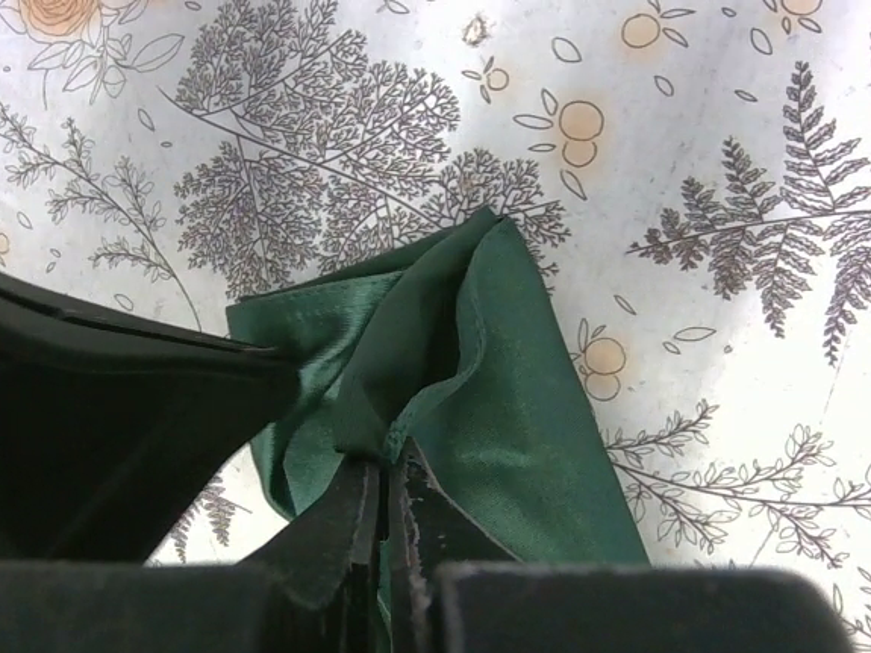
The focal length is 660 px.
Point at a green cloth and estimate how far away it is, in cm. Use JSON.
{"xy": [421, 337], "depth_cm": 16.8}
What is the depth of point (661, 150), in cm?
15.9
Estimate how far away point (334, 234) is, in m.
0.19
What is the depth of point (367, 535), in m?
0.09
